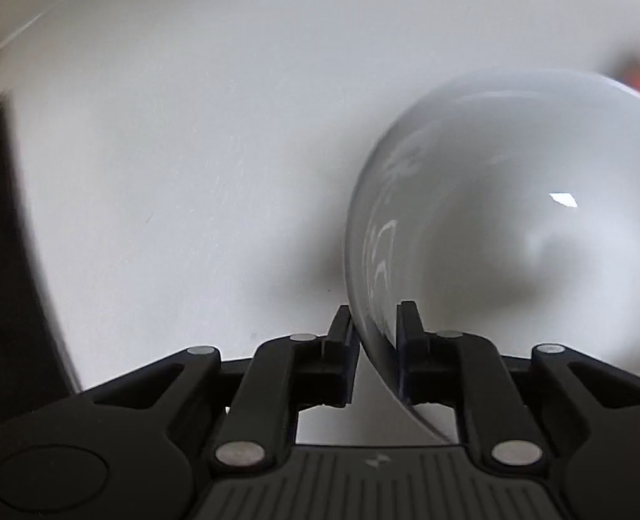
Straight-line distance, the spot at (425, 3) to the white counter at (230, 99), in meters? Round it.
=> 0.15
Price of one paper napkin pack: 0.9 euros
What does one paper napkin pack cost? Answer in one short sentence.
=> One paper napkin pack costs 0.9 euros.
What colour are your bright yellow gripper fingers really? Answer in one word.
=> Black
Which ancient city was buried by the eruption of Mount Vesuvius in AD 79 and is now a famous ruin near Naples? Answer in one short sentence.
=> The city was Pompeii.
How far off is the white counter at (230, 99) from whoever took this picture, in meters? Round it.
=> 0.28
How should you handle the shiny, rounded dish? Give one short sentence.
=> Grip its rim gently but firmly and keep it level as you lift, since its surface looks smooth and may be slippery.
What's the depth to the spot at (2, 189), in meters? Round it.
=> 0.29
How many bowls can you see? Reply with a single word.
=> One
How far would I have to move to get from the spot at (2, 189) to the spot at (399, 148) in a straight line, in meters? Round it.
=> 0.30
